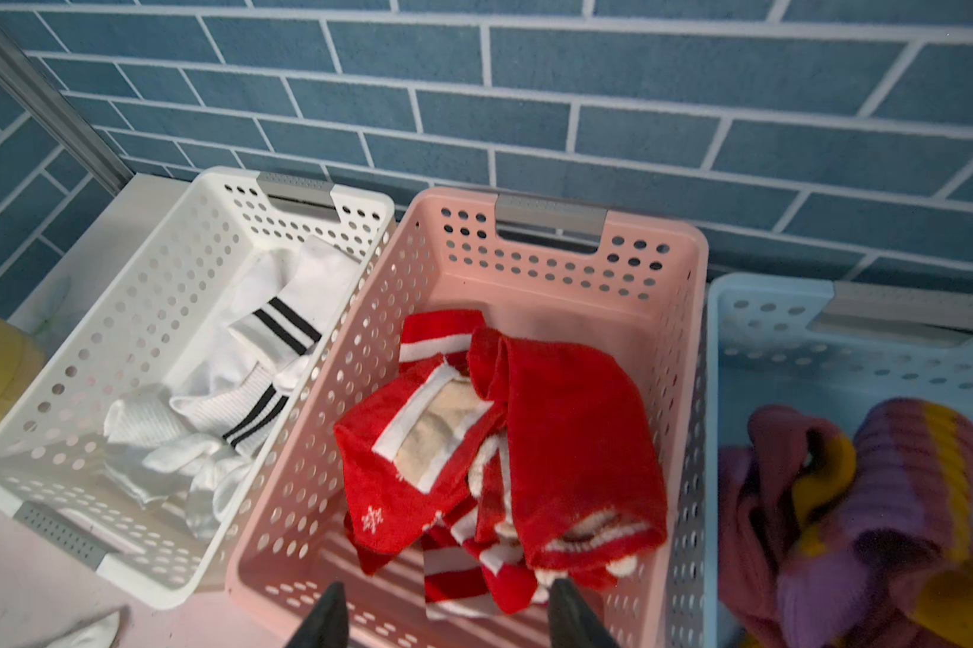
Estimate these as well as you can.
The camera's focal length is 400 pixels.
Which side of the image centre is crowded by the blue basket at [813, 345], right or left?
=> right
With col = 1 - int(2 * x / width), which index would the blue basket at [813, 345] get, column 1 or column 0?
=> column 0
